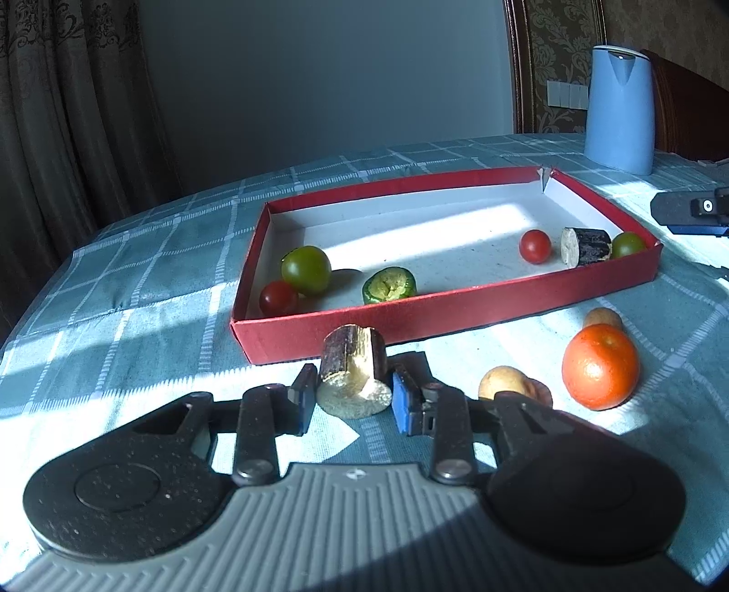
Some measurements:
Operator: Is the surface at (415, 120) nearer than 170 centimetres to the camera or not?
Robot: Yes
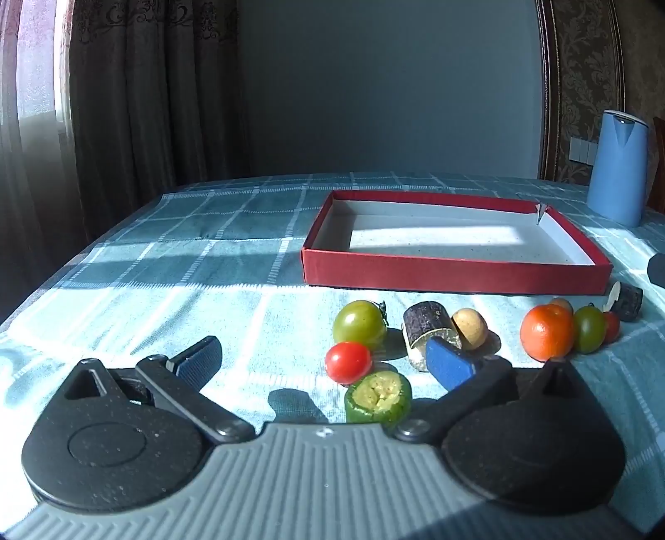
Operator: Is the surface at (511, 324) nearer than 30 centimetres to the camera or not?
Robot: Yes
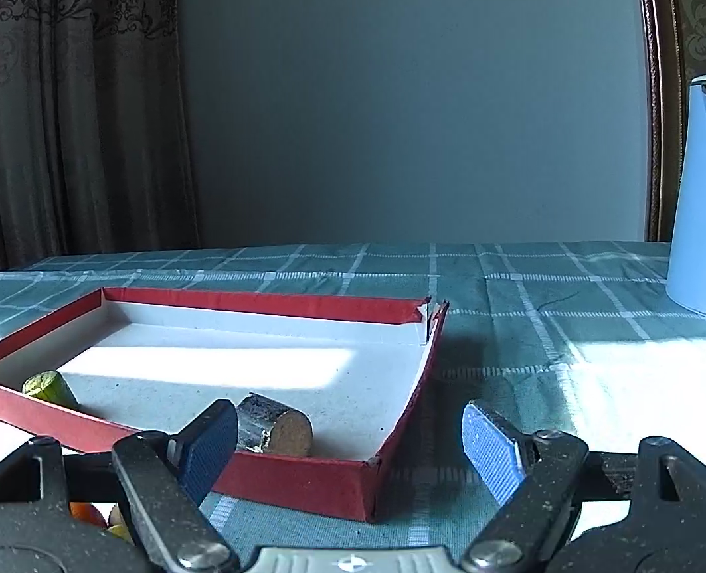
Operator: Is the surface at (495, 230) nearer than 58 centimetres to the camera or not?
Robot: No
